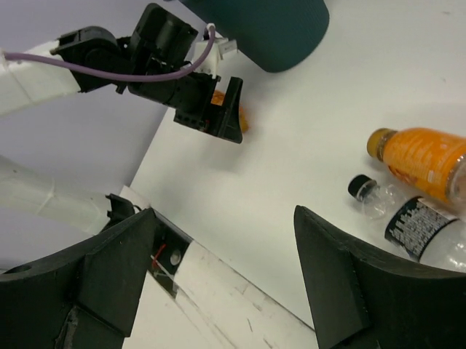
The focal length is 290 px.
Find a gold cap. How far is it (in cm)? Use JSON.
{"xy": [379, 136], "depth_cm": 33.8}
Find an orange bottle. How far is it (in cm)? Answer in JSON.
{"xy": [424, 158], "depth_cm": 27.0}
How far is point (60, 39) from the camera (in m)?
0.356
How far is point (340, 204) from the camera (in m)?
0.385
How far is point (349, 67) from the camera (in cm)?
45.6
